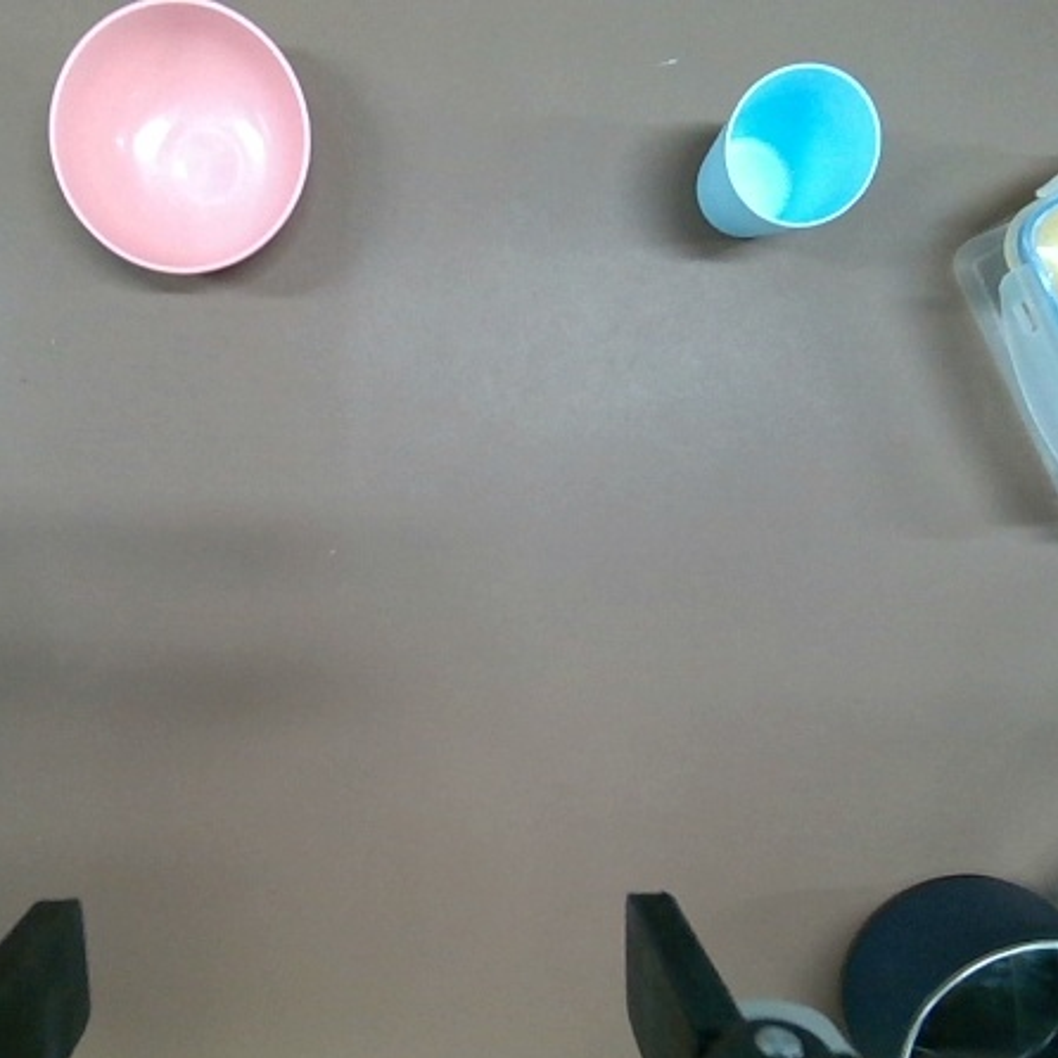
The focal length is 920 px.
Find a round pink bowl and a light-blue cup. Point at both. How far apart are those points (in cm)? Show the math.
Round pink bowl: pixel (181, 119), depth ~ 50.7 cm
Light-blue cup: pixel (791, 160), depth ~ 51.6 cm
Difference in the image plane ~ 34.3 cm
Depth difference = 51.6 - 50.7 = 0.9 cm
Total distance = sqrt(difference in the image plane**2 + depth difference**2) = sqrt(34.3**2 + 0.9**2) = 34.3 cm
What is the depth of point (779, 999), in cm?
61.6
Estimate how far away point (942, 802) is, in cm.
59.4
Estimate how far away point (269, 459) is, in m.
0.555
